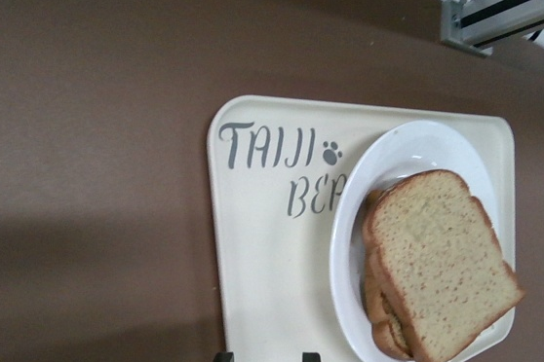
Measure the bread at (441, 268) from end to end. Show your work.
Actual span ≈ 14.3 cm
Opposite edges: (400, 182), (475, 338)
Apparent span = √((475 - 400)² + (338 - 182)²) = 173 px
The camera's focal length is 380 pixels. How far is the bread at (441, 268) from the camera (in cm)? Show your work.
Distance = focal length × actual span / apparent span = 380 × 14.3 / 173 = 31.4 cm
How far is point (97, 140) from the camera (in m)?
0.21
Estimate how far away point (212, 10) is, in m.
0.25
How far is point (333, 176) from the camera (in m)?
0.31
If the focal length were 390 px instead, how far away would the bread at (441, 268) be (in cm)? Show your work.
Distance = focal length × actual span / apparent span = 390 × 14.3 / 173 = 32.2 cm
